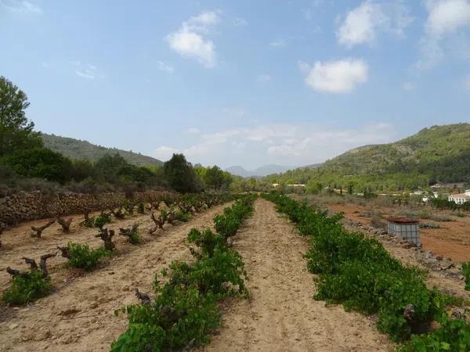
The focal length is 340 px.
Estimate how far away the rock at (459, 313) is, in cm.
366.8
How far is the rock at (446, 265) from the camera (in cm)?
794.7
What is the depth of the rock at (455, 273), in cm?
733.2
